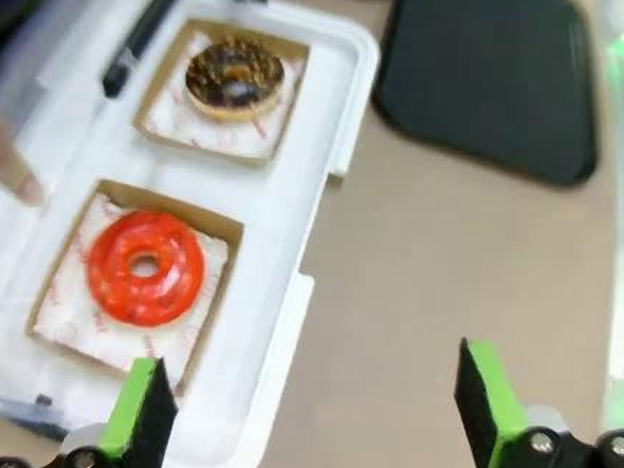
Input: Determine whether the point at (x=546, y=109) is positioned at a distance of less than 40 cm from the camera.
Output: No
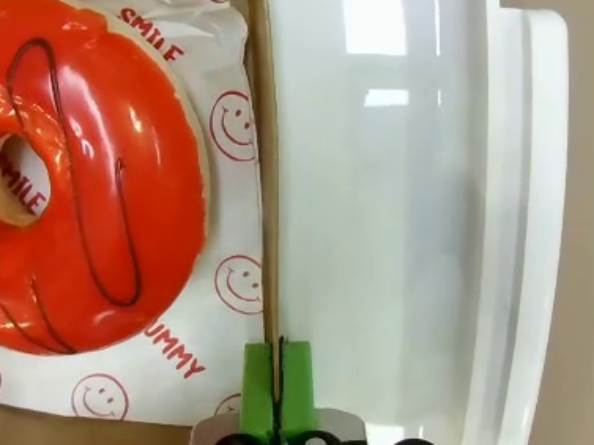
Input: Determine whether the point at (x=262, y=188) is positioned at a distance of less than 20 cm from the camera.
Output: Yes
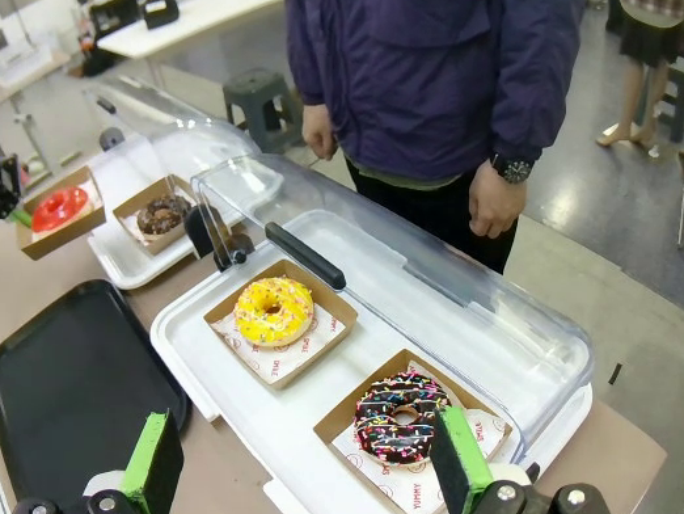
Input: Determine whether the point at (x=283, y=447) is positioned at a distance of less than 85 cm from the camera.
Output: Yes
